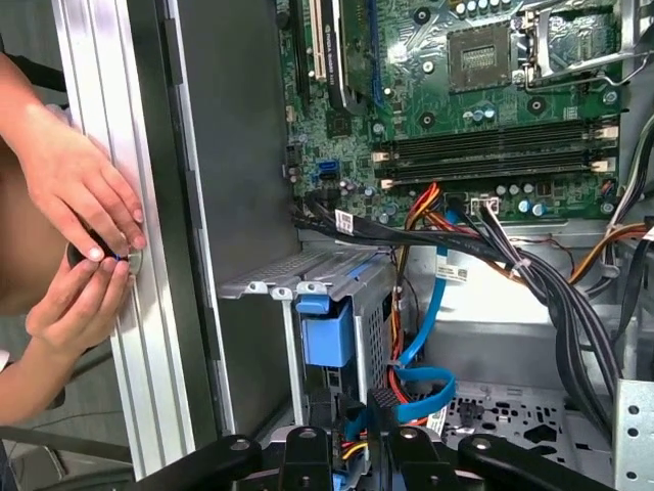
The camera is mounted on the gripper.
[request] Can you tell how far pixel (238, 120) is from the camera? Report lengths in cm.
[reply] I'd estimate 27.1 centimeters.
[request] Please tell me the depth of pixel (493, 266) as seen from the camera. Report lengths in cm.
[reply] Roughly 29.5 centimeters from the viewpoint.
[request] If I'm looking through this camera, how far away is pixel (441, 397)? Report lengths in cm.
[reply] It's about 18.4 centimeters away.
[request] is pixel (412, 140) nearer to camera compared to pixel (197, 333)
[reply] No
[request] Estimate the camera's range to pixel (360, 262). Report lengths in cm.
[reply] Pixel (360, 262) sits about 29.4 centimeters away.
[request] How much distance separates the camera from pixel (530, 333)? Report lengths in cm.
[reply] 32.5 centimeters from the camera.
